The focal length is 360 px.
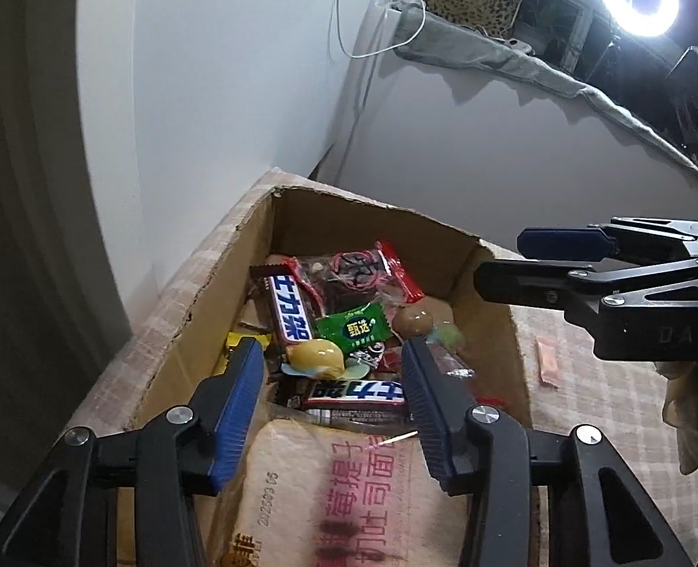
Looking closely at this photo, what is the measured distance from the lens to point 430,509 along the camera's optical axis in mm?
136

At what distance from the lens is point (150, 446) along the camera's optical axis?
0.07m

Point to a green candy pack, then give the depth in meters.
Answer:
(353,327), 0.216 meters

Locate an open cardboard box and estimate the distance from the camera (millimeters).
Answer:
(199, 297), 163 millimeters

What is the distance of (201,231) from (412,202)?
0.62m

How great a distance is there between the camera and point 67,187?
127 mm

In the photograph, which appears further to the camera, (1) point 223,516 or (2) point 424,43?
(2) point 424,43

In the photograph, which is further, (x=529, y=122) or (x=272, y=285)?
(x=529, y=122)

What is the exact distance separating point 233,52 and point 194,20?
0.06 meters

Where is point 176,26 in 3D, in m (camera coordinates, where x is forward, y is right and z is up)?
(0.139, -0.090, 0.133)

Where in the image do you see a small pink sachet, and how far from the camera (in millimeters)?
(548,362), 267 millimeters

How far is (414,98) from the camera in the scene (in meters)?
0.66

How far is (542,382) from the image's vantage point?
0.26m

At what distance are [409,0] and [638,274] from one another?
953 mm

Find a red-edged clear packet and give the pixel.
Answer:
(357,274)

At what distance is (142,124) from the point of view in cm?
15.4

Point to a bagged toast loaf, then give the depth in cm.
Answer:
(340, 503), 12.4 cm

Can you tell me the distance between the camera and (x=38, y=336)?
24.0 cm

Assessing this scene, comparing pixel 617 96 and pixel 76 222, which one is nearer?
pixel 76 222

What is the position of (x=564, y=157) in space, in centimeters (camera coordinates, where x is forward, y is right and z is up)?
(65.4, 47.5, 26.1)

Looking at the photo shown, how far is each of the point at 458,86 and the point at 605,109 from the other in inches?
13.08

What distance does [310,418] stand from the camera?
172mm
